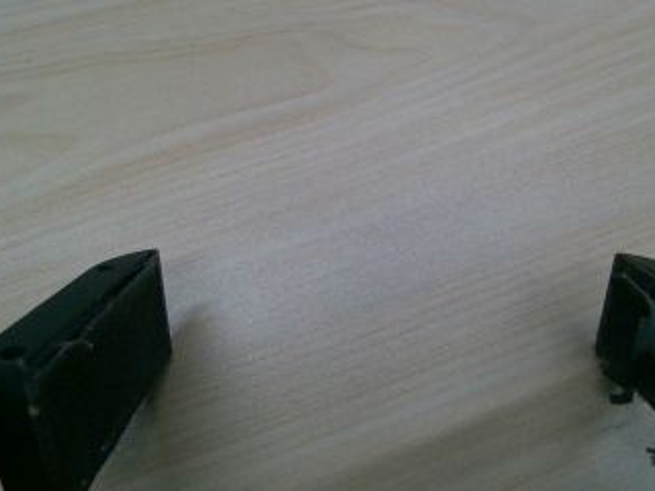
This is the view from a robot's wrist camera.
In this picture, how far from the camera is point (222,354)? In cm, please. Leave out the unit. 10.1
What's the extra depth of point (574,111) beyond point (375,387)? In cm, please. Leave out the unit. 3.1
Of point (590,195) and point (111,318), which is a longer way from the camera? point (590,195)
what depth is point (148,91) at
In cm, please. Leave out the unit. 13.7
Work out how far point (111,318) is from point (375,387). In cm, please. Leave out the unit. 5.5
